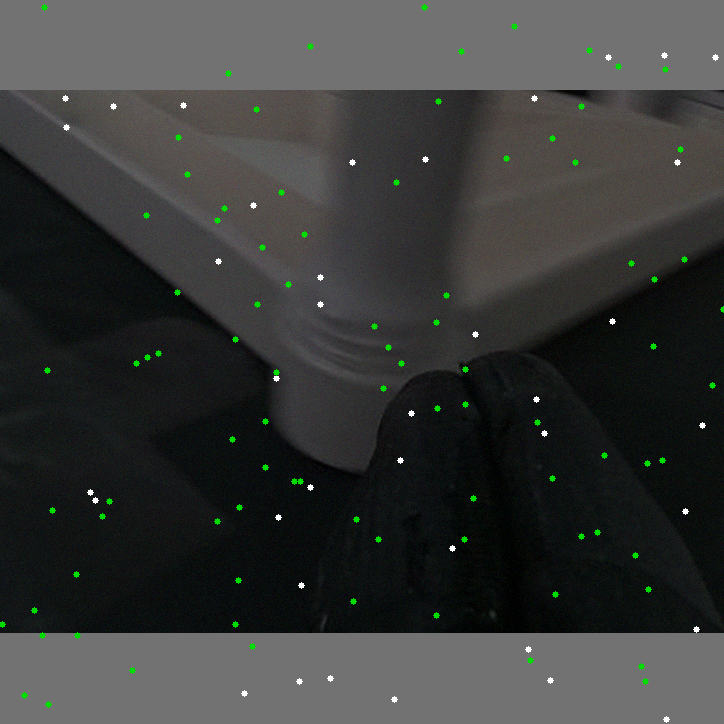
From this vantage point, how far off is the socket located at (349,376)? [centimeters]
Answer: Its depth is about 17.8 cm.
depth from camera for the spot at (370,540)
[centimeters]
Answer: 6.5 cm.
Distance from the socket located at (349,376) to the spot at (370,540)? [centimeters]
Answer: Somewhere around 11.4 cm.
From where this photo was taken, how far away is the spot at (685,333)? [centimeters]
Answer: It's 28.5 cm away.
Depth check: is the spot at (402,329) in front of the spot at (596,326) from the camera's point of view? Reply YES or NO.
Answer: YES
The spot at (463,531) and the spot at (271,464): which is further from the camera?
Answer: Farther: the spot at (271,464)
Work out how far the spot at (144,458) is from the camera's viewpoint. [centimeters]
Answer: Somewhere near 19.5 cm.
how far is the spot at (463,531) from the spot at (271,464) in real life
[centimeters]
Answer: ~13.2 cm
